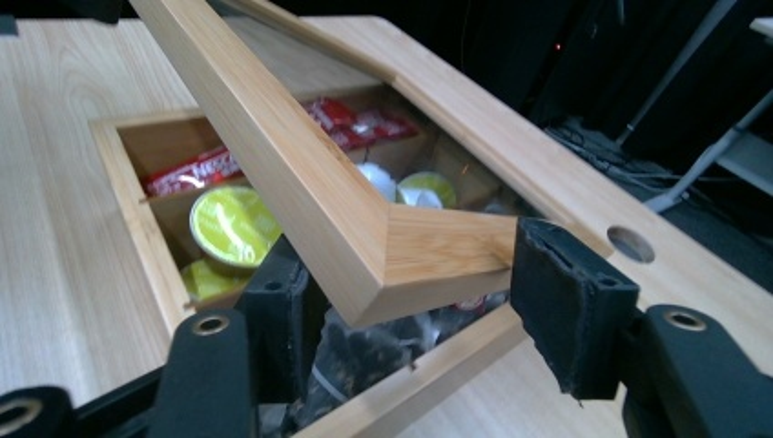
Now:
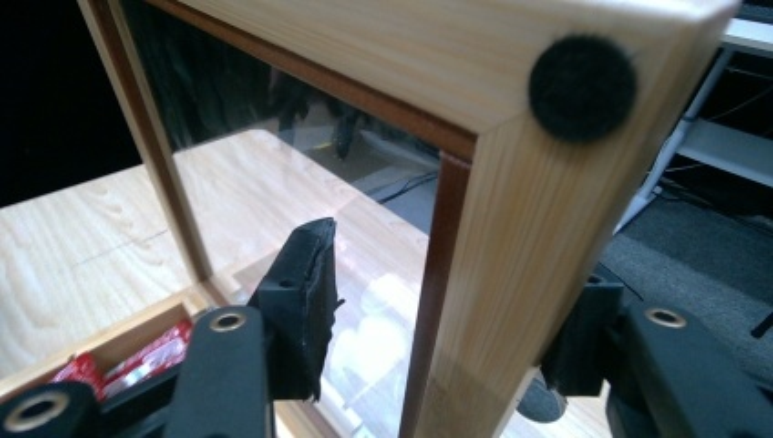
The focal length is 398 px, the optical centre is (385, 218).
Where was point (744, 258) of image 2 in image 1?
[752, 272]
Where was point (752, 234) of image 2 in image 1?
[763, 254]
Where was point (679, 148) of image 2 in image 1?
[719, 158]
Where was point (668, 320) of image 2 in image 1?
on the gripper
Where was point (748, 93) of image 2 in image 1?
out of view
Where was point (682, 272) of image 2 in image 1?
hidden
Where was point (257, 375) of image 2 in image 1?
on the gripper
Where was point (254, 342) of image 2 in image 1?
on the gripper
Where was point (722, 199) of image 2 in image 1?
[744, 217]
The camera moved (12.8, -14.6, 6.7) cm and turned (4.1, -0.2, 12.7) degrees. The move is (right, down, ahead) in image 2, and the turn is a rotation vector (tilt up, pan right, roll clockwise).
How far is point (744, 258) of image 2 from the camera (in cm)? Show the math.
Same point in image 1: (752, 272)
Lens distortion: small
With the camera's turn undone = (752, 272) rotated by (-4.1, 0.2, -12.7) degrees = (762, 218)
Disparity in y = 218 − 258 = -40 px
Pixels from centre = 218 − 218 = 0 px
Depth = (focal length × move down − pixels from centre × move ahead) ÷ disparity = (398 × (-14.6) − 0 × 6.7) ÷ (-40) = (-5810.8 − 0) ÷ (-40) = -5810.8 ÷ (-40) = 145.3 cm
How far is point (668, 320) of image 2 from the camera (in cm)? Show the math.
Same point in image 1: it moves with the camera, so can't triangulate
Depth by eye ≈ 6.7 cm
